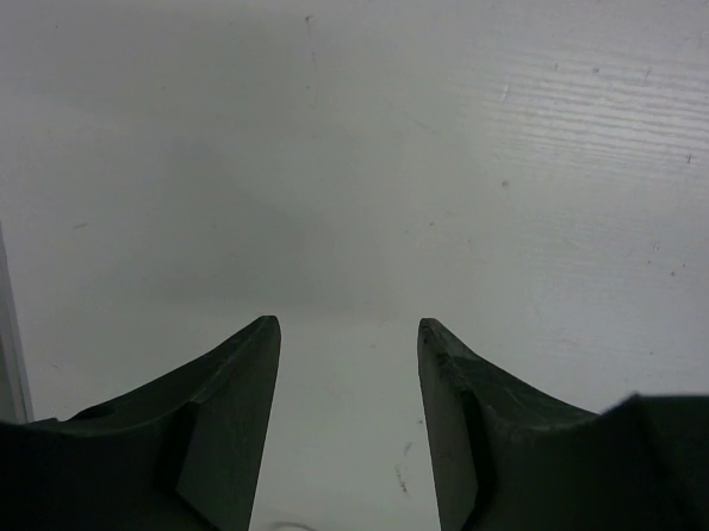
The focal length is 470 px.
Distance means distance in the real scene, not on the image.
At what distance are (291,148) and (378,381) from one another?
14.5 centimetres

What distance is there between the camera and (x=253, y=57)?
0.231m

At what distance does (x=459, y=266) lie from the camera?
25.1 cm

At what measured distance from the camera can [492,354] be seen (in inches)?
10.45

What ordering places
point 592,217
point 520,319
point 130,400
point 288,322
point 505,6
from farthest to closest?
point 288,322
point 520,319
point 592,217
point 505,6
point 130,400

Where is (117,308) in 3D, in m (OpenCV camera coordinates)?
(-0.148, 0.027, 0.292)

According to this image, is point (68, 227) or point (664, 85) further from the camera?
point (68, 227)

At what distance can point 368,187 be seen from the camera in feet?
0.802

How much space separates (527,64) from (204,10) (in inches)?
6.16

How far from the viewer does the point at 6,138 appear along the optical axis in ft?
0.867

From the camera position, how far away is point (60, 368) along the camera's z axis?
0.314 metres

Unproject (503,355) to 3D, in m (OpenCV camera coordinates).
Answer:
(0.086, 0.052, 0.265)

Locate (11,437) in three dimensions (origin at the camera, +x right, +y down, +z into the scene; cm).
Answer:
(-3.2, 1.6, 4.3)

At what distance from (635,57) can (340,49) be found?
136 mm

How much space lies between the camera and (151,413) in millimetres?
75

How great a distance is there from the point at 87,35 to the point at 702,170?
12.28 inches

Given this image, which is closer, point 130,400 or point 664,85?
point 130,400

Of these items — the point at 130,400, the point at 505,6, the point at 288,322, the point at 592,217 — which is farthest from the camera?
the point at 288,322

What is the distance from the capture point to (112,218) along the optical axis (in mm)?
271

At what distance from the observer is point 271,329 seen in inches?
5.52

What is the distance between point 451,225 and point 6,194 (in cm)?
25.8

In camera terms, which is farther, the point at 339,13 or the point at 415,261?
the point at 415,261

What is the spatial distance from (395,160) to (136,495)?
0.202 meters
